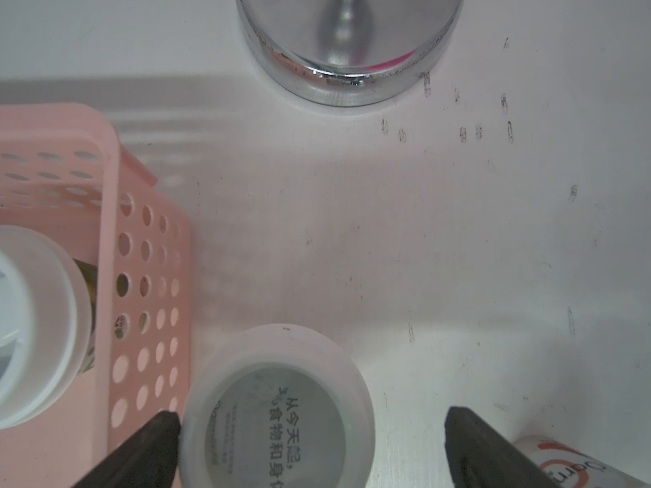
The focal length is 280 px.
gripper tip distance to the cup at pixel <277, 414> = 0.010 metres.
